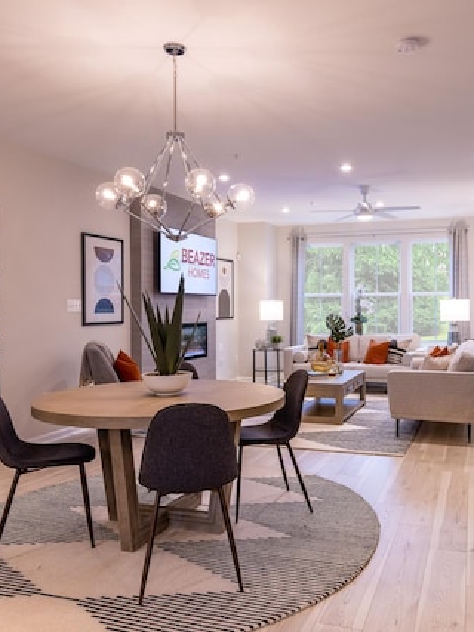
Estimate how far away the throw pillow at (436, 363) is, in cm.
557.0
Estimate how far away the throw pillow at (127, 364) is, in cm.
521.9
